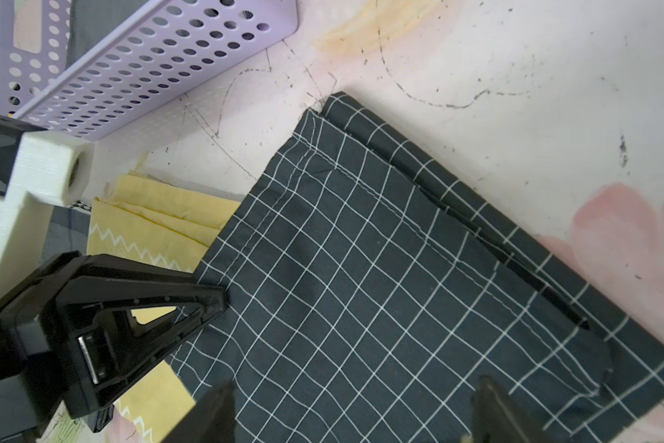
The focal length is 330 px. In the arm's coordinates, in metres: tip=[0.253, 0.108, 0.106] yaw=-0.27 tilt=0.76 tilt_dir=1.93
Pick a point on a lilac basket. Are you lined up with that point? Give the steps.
Lilac basket: at (223, 11)
Where the gripper would land if lowered straight down: (434, 333)
Gap right in the image ~ -0.114 m
Gap up in the image ~ 0.181 m
Image right, in the arm's axes = (cos(yaw), sin(yaw)) = (cos(-0.27), sin(-0.27)) = (0.964, -0.267)
Image up, in the arm's axes = (-sin(yaw), cos(yaw)) = (0.267, 0.964)
Move = gap right * image right + gap up * image up = -0.114 * (0.964, -0.267) + 0.181 * (0.267, 0.964) = (-0.062, 0.205) m
Target = tip + move = (0.253, 0.108) + (-0.062, 0.205) = (0.191, 0.313) m
Distance to move = sqrt((-0.062)**2 + 0.205**2) = 0.214 m
Lined up (within 0.02 m)? 0.214 >= 0.02, so no
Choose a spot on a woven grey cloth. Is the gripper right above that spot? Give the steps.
Woven grey cloth: at (394, 294)
Where the gripper would land if lowered straight down: (434, 333)
Gap right in the image ~ -0.022 m
Gap up in the image ~ 0.019 m
Image right, in the arm's axes = (cos(yaw), sin(yaw)) = (cos(-0.27), sin(-0.27)) = (0.964, -0.267)
Image up, in the arm's axes = (-sin(yaw), cos(yaw)) = (0.267, 0.964)
Move = gap right * image right + gap up * image up = -0.022 * (0.964, -0.267) + 0.019 * (0.267, 0.964) = (-0.016, 0.024) m
Target = tip + move = (0.253, 0.108) + (-0.016, 0.024) = (0.237, 0.132) m
Distance to move = sqrt((-0.016)**2 + 0.024**2) = 0.029 m
Lined up (within 0.02 m)? 0.029 >= 0.02, so no
